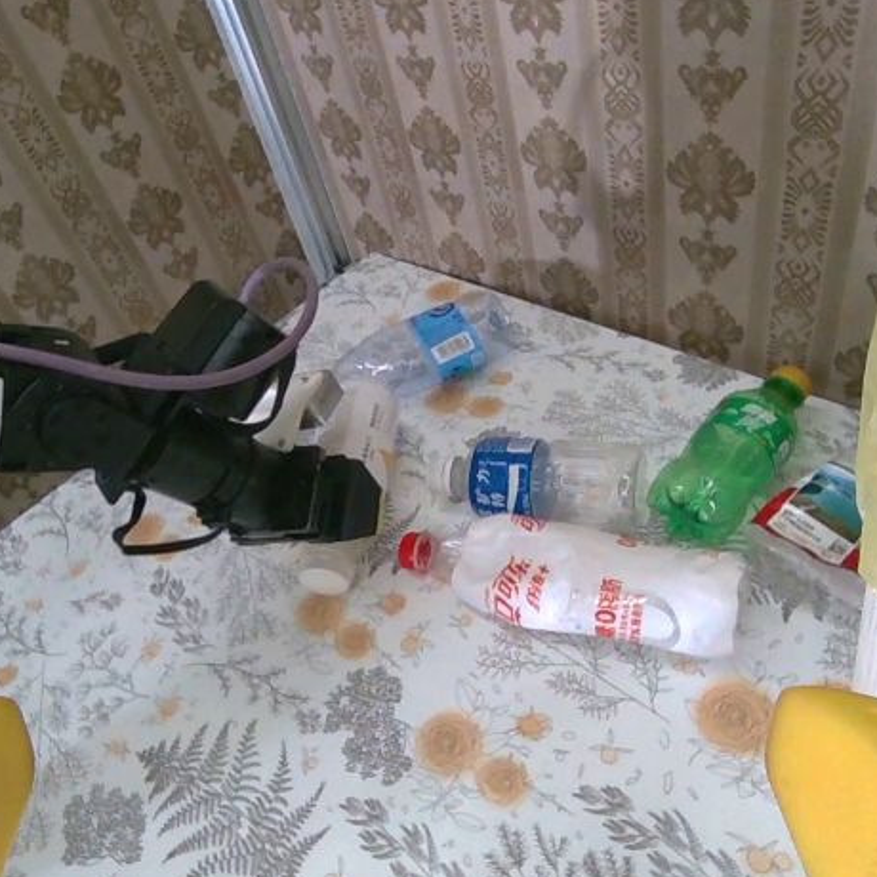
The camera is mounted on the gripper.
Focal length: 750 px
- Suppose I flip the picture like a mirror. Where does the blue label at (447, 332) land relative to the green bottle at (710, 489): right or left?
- right
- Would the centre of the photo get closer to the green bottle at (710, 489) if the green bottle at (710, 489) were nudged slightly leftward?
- yes
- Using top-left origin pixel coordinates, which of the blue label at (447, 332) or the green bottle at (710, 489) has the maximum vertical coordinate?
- the green bottle
